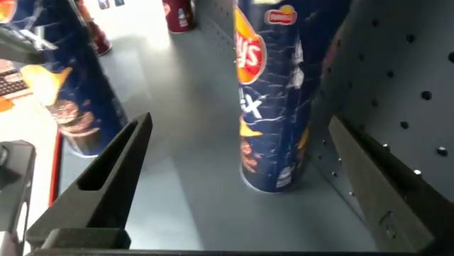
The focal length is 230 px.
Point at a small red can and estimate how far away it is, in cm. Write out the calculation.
Pixel: (179, 14)
Edge pixels: (165, 16), (194, 16)
Size in the image = 194 − 165 = 29 px
True size ≈ 6.1 cm
Distance from the camera = focal length × true size / size in the image = 230 × 6.1 / 29 = 48.4 cm
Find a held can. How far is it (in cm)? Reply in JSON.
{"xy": [71, 85], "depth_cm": 18.5}
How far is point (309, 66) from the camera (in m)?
0.137
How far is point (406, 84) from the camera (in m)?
0.145
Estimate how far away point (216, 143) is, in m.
0.305
